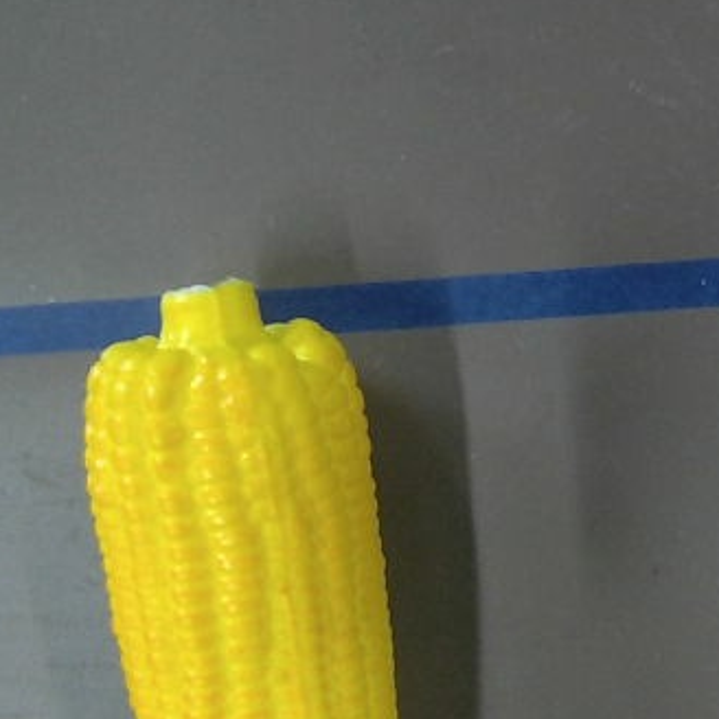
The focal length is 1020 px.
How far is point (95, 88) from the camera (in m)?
0.198
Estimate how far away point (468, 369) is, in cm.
21.0
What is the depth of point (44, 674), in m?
0.222
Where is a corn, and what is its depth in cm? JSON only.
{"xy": [231, 487], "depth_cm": 16.9}
